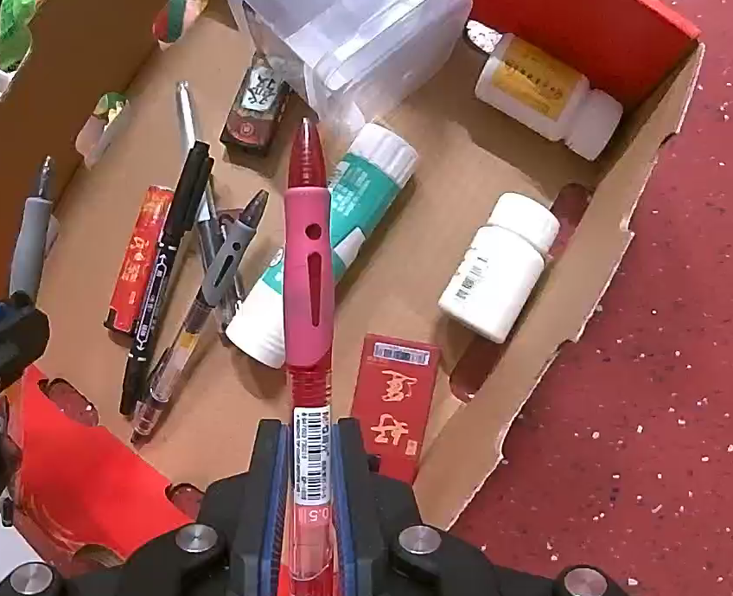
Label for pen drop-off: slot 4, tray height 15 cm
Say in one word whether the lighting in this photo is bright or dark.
Bright
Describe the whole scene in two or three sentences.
A gripper holds a pen with a pink grip upright over an open cardboard box. Inside the box are more pens, a black marker, a green and white tube, two white bottles, a clear plastic container and some small red items. The box rests on a speckled red surface.
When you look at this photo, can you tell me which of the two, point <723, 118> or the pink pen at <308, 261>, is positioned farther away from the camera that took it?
Point <723, 118>.
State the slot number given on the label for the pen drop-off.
The pen drop-off is slot 4.
